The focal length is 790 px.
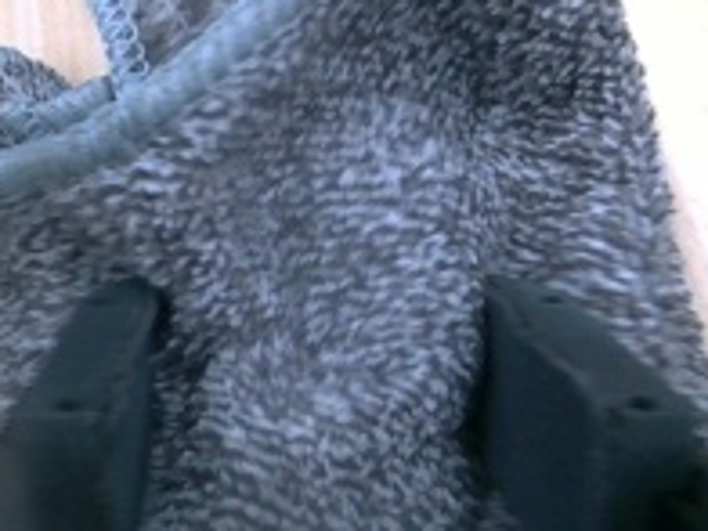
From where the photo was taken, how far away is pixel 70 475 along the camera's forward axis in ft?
0.217

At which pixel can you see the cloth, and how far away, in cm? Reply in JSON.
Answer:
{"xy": [352, 131], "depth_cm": 10.4}

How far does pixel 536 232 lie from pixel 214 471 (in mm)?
52

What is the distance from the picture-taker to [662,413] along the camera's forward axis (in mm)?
72

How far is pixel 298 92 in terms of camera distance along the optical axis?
100 millimetres

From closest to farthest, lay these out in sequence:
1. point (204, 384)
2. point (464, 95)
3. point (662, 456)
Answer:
1. point (662, 456)
2. point (204, 384)
3. point (464, 95)

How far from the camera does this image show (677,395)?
0.075 m

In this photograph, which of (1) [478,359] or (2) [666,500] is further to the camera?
(1) [478,359]

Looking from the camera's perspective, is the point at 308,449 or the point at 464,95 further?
the point at 464,95

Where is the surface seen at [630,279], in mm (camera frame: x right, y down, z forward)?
(34, 2, 104)

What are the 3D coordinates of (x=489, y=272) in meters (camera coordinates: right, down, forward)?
(0.017, 0.001, 0.103)

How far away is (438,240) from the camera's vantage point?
10.1 cm

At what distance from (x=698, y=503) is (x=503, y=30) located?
64 millimetres

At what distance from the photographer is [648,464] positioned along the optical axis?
0.071 meters

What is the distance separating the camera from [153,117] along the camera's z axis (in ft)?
0.312

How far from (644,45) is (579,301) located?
0.077 metres

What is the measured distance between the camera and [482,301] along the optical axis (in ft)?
0.323
